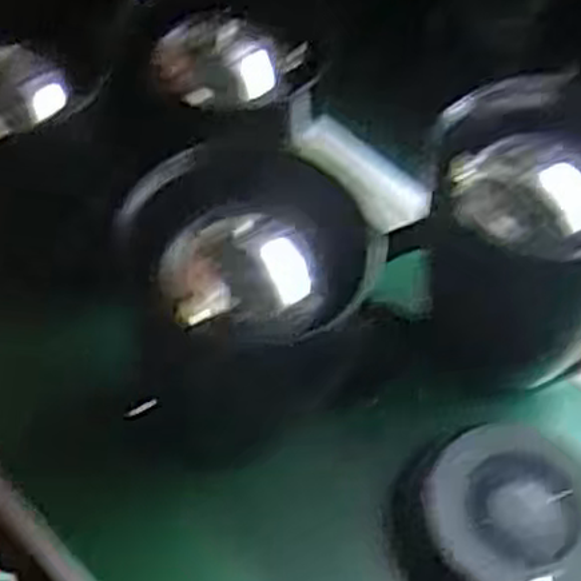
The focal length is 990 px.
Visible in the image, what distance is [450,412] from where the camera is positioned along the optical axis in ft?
2.076

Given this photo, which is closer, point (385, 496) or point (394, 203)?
point (385, 496)

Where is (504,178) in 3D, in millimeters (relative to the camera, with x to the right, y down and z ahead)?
(122, -64, 565)

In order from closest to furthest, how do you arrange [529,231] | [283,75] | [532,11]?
[529,231], [283,75], [532,11]

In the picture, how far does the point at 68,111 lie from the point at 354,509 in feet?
0.956

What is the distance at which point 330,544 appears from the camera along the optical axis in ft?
1.929

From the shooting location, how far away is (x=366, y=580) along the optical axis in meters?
0.580

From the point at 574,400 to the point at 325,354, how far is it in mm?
168

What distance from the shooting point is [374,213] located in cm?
75.1

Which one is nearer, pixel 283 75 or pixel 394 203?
pixel 283 75

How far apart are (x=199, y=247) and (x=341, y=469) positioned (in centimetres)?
18.6

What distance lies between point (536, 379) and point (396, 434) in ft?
0.313

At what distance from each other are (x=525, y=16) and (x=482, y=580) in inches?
15.94

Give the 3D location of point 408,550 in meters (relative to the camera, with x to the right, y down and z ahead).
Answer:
(0.069, 0.152, 0.590)

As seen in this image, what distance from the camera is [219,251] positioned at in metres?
0.514

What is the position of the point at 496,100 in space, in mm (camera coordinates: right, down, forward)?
(122, -113, 584)

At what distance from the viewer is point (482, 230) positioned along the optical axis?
56.4 centimetres

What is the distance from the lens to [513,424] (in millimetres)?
624

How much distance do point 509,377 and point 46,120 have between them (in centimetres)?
32.6

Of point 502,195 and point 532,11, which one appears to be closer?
point 502,195

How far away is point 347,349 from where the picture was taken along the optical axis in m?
0.635

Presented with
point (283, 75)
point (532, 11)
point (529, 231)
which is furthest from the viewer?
point (532, 11)

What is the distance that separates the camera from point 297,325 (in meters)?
0.516
